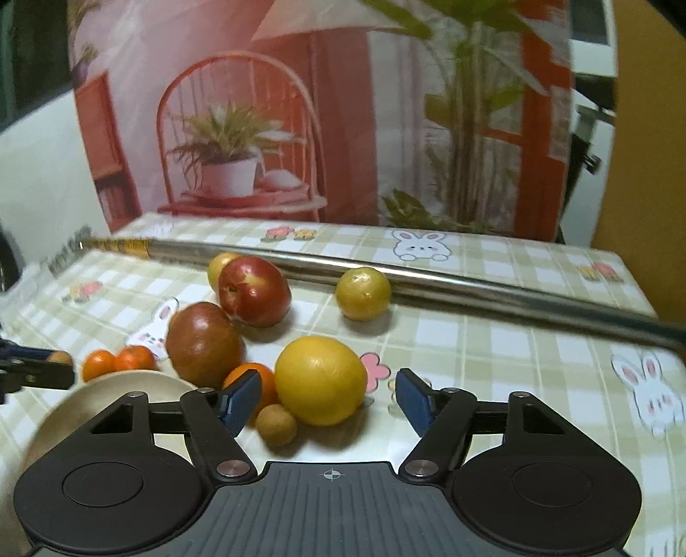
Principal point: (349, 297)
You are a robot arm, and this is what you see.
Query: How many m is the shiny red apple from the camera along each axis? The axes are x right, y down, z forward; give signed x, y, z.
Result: (-0.066, -0.008, 0.270)
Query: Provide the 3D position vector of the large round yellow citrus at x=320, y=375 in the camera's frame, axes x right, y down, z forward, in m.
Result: (-0.006, 0.046, 0.192)
